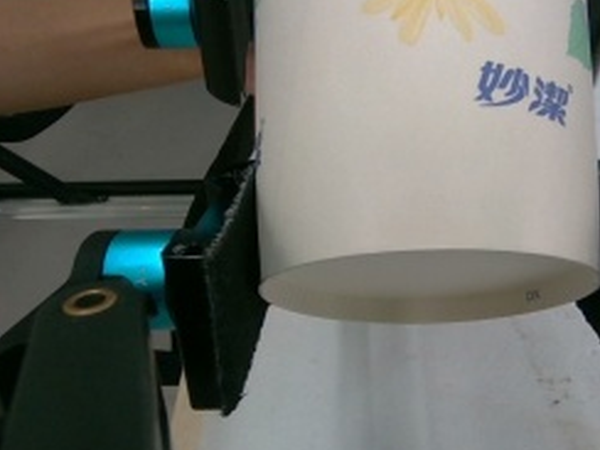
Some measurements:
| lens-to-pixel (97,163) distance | 1.605 m |
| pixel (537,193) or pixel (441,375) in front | Pixel (537,193) |
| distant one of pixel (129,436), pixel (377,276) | Pixel (377,276) |
